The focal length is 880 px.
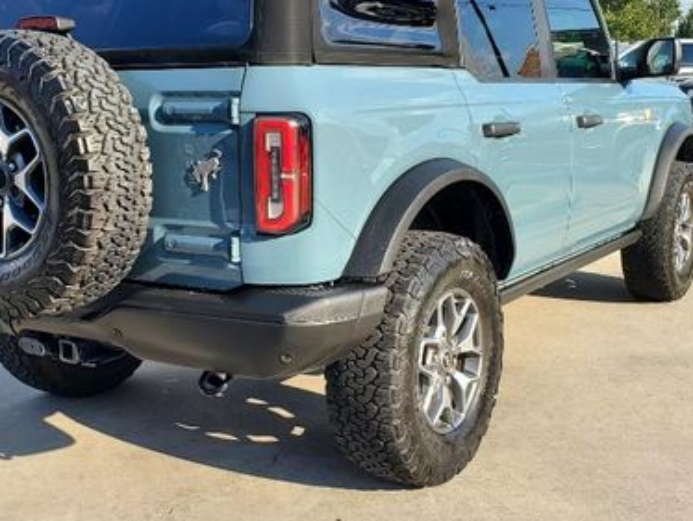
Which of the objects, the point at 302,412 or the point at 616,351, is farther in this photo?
the point at 616,351

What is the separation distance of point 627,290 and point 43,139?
4.30 metres

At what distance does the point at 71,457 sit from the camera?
339 cm

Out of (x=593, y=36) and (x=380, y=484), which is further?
(x=593, y=36)

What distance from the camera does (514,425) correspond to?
368cm

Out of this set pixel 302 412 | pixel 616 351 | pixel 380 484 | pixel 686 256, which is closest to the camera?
pixel 380 484

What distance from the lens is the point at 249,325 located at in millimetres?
2497

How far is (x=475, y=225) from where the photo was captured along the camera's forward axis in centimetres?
348

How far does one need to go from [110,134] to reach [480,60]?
5.46 ft

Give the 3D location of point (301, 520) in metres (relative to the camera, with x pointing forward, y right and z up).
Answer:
(2.92, -0.15, -0.84)

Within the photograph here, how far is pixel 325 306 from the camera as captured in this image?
2539 millimetres

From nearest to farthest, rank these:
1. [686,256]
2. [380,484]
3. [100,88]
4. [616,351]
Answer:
[100,88], [380,484], [616,351], [686,256]

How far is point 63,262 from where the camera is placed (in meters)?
2.43

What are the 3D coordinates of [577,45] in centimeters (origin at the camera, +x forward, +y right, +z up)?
(443, 116, 108)

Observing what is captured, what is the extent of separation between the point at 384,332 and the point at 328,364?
8.0 inches

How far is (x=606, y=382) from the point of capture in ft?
13.6

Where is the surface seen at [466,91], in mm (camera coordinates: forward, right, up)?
(3236, 439, 623)

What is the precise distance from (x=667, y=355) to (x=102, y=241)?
10.3 ft

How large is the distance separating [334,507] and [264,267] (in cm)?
94

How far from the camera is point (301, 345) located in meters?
2.51

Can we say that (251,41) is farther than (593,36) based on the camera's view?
No

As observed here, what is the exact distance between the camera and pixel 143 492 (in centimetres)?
311

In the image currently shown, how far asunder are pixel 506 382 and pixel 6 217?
95.9 inches
